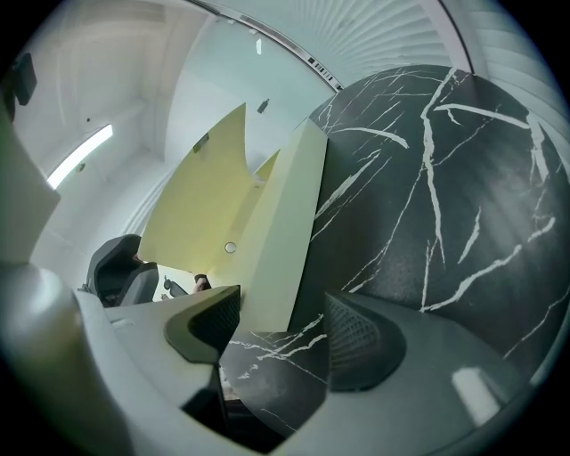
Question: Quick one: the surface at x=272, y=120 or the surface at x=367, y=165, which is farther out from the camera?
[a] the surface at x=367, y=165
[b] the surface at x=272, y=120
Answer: b

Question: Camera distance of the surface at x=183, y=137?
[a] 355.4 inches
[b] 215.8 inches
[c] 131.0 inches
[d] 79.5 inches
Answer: d

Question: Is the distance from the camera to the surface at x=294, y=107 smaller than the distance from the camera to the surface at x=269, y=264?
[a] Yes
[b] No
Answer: b

